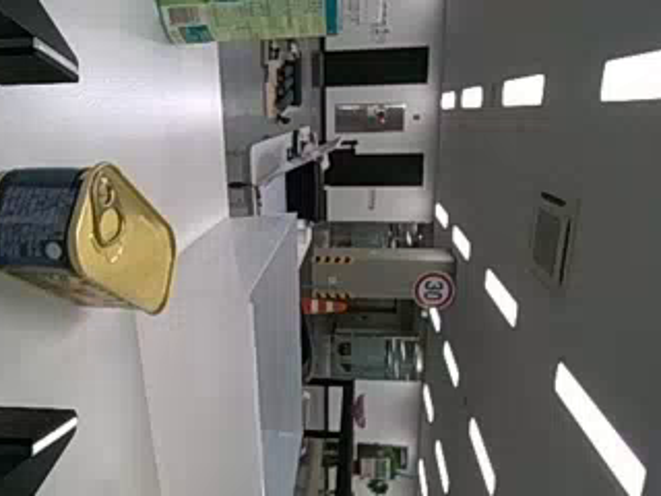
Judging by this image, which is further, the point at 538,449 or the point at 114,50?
the point at 538,449

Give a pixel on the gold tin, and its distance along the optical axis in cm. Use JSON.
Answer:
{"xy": [77, 238], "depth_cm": 17.6}

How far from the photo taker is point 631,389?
308.4 centimetres

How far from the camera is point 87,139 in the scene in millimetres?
257

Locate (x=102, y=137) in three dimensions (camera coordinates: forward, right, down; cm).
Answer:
(27.2, -14.5, -7.1)

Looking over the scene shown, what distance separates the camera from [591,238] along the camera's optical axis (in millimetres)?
3579

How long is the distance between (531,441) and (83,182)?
16.834 feet

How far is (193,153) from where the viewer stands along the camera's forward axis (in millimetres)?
435

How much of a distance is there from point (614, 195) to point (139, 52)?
3.68 m

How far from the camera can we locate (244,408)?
323mm

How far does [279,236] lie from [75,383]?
24.4 centimetres

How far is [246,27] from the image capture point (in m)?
0.36

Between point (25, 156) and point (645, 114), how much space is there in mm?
3635

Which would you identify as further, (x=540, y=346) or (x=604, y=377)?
(x=540, y=346)

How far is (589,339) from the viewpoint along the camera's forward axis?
3.57m

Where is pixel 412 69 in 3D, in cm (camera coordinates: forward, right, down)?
(889.6, 157.7, -351.6)

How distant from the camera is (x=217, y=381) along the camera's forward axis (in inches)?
12.61

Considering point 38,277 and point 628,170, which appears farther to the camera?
point 628,170
